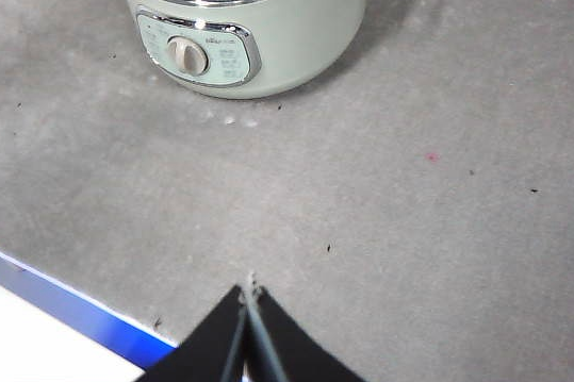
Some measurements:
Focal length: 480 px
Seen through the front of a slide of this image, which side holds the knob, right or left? left
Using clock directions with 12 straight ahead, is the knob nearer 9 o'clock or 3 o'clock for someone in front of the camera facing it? 3 o'clock
